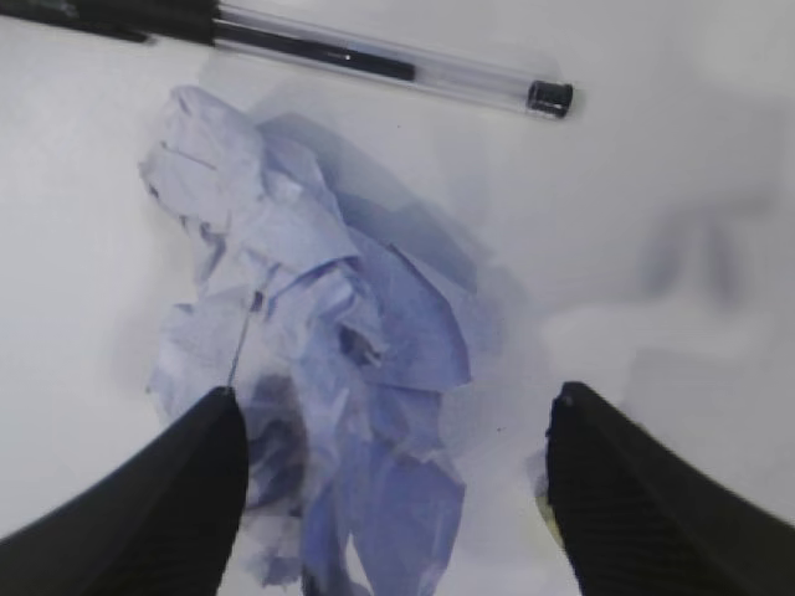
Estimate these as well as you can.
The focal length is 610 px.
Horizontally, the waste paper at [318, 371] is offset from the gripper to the left.
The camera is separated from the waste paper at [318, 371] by 10cm.
